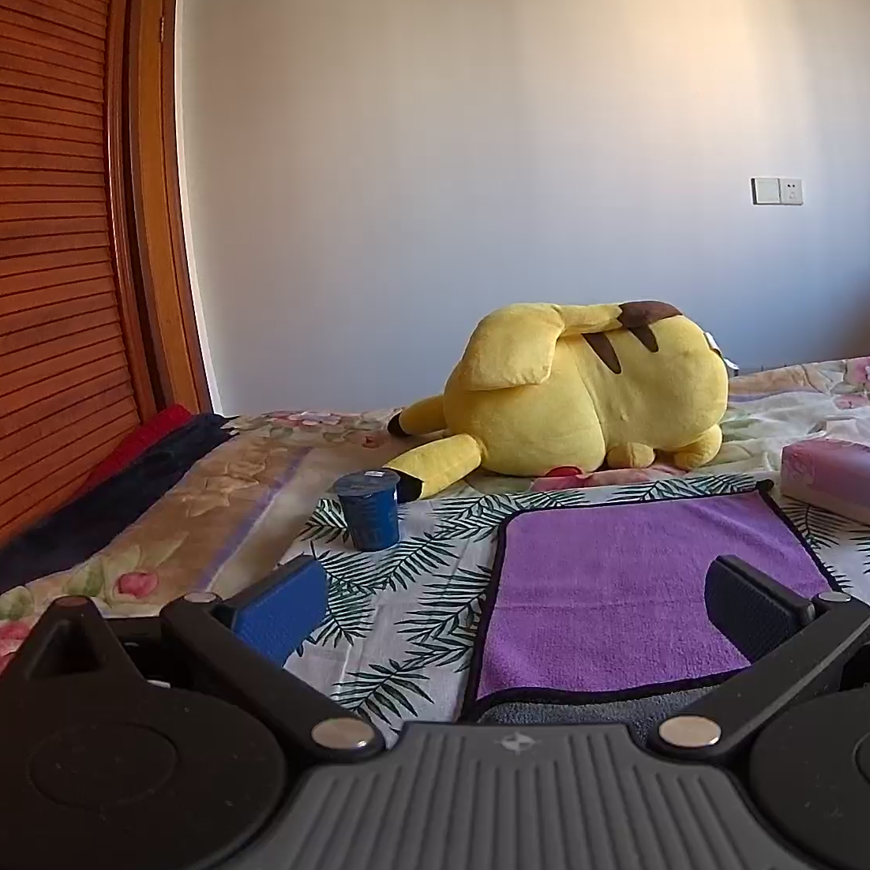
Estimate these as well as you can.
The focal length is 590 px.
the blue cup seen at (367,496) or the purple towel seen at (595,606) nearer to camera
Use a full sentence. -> Between the blue cup seen at (367,496) and the purple towel seen at (595,606), the one that comes first in depth is the purple towel.
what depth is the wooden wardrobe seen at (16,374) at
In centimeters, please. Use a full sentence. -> From the lens, the wooden wardrobe seen at (16,374) is about 54.1 centimeters away.
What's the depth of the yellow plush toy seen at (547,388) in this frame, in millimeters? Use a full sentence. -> Measured from the camera, the yellow plush toy seen at (547,388) is 739 millimeters away.
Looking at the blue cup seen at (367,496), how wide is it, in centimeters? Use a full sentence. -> From the image, the width of the blue cup seen at (367,496) is estimated at 5.4 centimeters.
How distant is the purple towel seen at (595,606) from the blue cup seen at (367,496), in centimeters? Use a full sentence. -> The blue cup seen at (367,496) and the purple towel seen at (595,606) are 24.3 centimeters apart.
